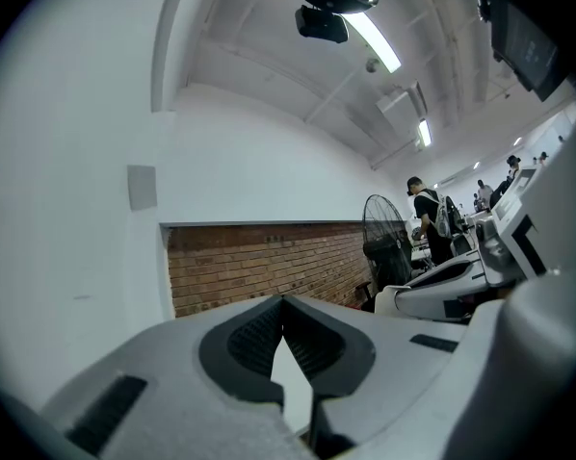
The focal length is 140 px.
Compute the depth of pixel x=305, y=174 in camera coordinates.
Roughly 149.4 centimeters.

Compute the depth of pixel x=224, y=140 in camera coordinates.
Roughly 103.4 centimeters.

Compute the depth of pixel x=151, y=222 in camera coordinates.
Roughly 57.8 centimeters.

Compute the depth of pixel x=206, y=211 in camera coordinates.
Roughly 81.5 centimeters.

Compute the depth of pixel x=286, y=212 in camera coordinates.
Roughly 118.1 centimeters.

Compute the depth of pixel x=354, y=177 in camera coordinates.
Roughly 230.1 centimeters.

